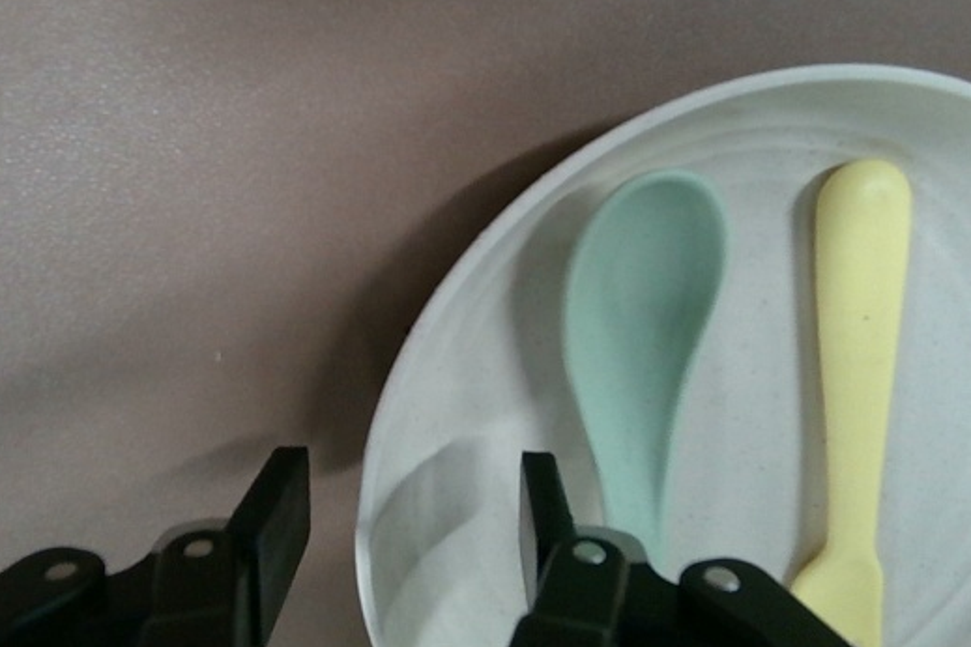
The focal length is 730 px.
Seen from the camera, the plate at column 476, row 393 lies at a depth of 0.174 m.
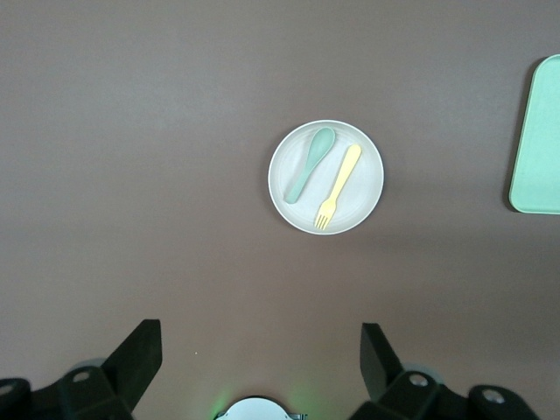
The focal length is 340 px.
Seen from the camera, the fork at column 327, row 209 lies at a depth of 0.613 m.
